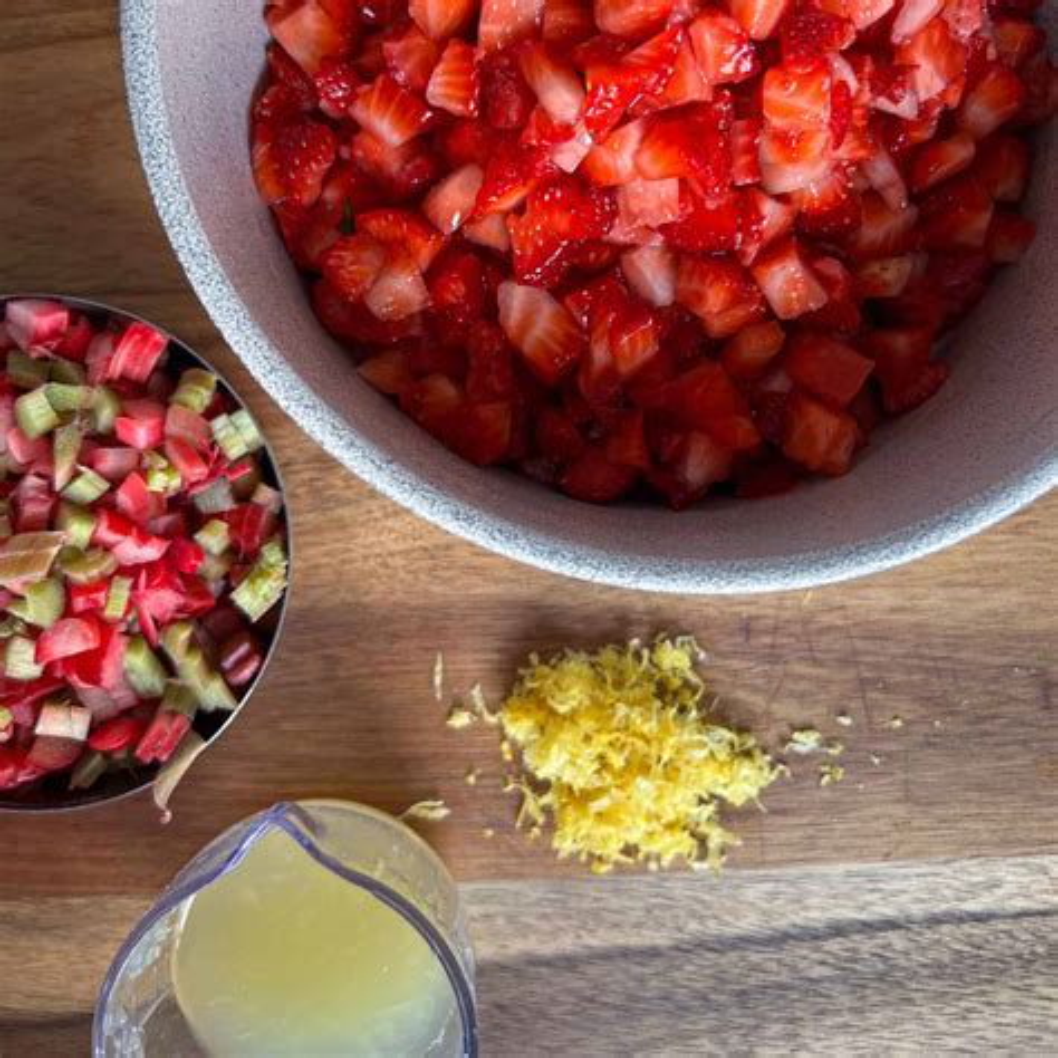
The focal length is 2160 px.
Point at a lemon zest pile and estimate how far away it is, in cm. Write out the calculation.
Position in the image: (628, 757)
Edge pixels: (512, 690), (735, 838)
Size in pixels = sqrt((735 - 512)^2 + (838 - 690)^2) = 268 px
Physical size ≈ 5.4 cm
Depth = focal length * physical size / size in pixels = 2160 * 5.4 / 268 = 43.5 cm
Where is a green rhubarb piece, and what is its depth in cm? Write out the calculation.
Position in the image: (195, 668)
Edge pixels: (168, 628), (224, 708)
Size in pixels = sqrt((224 - 168)^2 + (708 - 628)^2) = 98 px
Physical size ≈ 1.9 cm
Depth = focal length * physical size / size in pixels = 2160 * 1.9 / 98 = 41.9 cm
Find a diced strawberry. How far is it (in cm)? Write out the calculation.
Position in the image: (539, 331)
Edge pixels: (507, 284), (568, 369)
Size in pixels = sqrt((568 - 507)^2 + (369 - 284)^2) = 105 px
Physical size ≈ 1.9 cm
Depth = focal length * physical size / size in pixels = 2160 * 1.9 / 105 = 39.1 cm
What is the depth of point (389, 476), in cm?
36.5
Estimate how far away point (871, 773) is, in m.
0.448
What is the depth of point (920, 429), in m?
0.397
